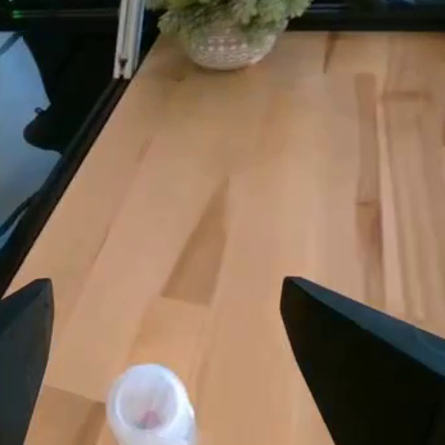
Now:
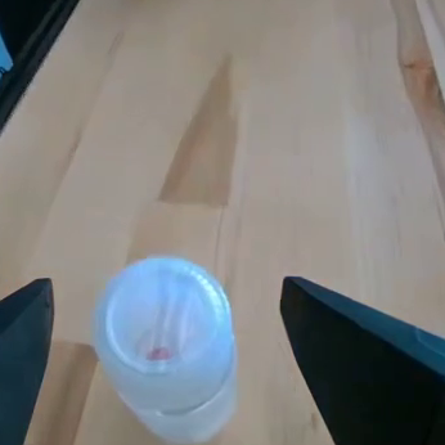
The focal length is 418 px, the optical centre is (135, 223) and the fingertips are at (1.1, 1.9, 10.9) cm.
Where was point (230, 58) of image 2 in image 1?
[228, 180]
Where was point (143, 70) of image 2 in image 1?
[161, 180]
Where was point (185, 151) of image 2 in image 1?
[185, 256]
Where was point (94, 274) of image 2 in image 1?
[110, 349]
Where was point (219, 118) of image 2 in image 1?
[213, 230]
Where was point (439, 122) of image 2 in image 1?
[375, 256]
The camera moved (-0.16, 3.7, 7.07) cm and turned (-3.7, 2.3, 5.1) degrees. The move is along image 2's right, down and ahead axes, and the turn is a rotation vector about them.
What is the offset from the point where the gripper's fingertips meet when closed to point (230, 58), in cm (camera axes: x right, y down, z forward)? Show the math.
Match in image 1: (228, 180)
Lens distortion: small
Corrected for the turn = (228, 180) rotated by (3.7, -2.3, -5.1) degrees = (206, 146)
Parallax in y = 146 − 58 = 88 px
Pixels from centre = 146 − 223 = -77 px
Depth = (focal length × move down − pixels from centre × move ahead) / parallax = (418 × 3.7 − (-77) × 7.07) / 88 = (1546.6 − (-544.39)) / 88 = 2090.99 / 88 = 23.8 cm
Right of the camera = (x − centre x) × depth / focal length = (230 − 135) × 23.8 / 418 = 5.4 cm
Down from the camera = (y − centre y) × depth / focal length = (58 − 223) × 23.8 / 418 = -9.4 cm
From the fingertips = (right, down, depth) − fingertips = (5.4, -9.4, 23.8) − (1.1, 1.9, 10.9) = (4.3, -11.3, 12.9) cm
Between the fingers? no
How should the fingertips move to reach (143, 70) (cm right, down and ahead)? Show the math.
Match in image 1: (161, 180)
Lens distortion: small
Corrected for the turn = (161, 180) rotated by (3.7, -2.3, -5.1) degrees = (139, 151)
Parallax in y = 151 − 70 = 81 px
Pixels from centre = 151 − 223 = -72 px
Depth = (focal length × move down − pixels from centre × move ahead) / parallax = (418 × 3.7 − (-72) × 7.07) / 81 = (1546.6 − (-509.04)) / 81 = 2055.64 / 81 = 25.4 cm
Right of the camera = (x − centre x) × depth / focal length = (143 − 135) × 25.4 / 418 = 0.5 cm
Down from the camera = (y − centre y) × depth / focal length = (70 − 223) × 25.4 / 418 = -9.3 cm
From the fingertips = (right, down, depth) − fingertips = (0.5, -9.3, 25.4) − (1.1, 1.9, 10.9) = (-0.6, -11.2, 14.5) cm
Between the fingers? no
